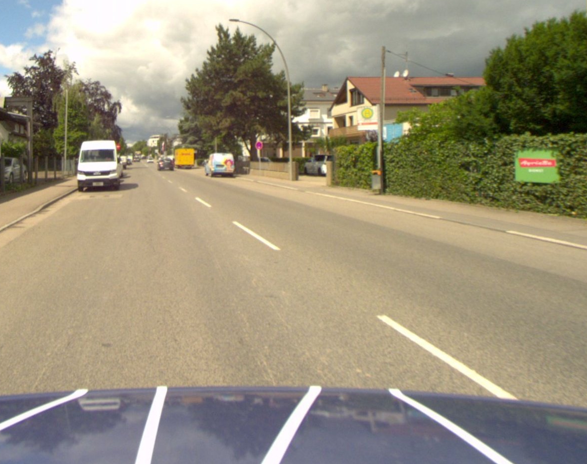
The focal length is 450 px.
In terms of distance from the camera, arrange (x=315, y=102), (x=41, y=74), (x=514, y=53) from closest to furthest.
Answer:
(x=514, y=53) → (x=41, y=74) → (x=315, y=102)

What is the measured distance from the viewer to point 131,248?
317 inches

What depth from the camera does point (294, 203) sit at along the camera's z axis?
51.6 ft

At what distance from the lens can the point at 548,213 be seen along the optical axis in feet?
41.8

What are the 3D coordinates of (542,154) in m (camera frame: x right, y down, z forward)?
(5.52, -1.95, 12.63)

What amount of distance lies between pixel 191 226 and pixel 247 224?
128 cm

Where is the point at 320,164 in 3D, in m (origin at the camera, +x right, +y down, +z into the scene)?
(1.80, -5.67, 39.84)

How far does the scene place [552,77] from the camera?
12176 mm

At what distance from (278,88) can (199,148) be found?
1482 inches

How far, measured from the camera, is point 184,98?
3781cm

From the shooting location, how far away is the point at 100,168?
780 inches

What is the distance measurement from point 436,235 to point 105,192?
51.1 feet

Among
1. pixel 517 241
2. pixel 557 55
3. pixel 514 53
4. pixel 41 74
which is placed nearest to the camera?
pixel 517 241

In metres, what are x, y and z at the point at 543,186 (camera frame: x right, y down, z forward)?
(5.61, -1.22, 12.95)

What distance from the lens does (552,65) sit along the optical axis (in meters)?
12.0

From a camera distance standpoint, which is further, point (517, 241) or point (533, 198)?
point (533, 198)

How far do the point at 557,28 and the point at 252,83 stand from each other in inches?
1099

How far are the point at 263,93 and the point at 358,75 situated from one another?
20.7 metres

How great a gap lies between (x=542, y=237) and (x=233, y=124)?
33.0 meters

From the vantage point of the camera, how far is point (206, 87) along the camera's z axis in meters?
35.2

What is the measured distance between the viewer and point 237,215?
39.5 feet

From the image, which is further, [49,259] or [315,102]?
[315,102]

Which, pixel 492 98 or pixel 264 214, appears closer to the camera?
pixel 264 214
